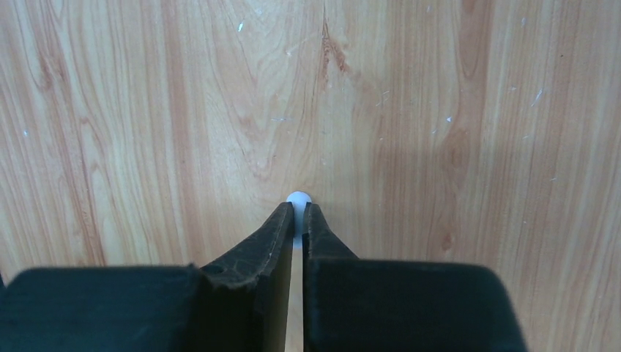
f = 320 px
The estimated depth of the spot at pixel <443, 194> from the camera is 15.8 centimeters.
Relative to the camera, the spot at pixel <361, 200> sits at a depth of 16.2 centimeters.
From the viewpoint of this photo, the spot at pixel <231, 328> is 5.1 centimeters away.
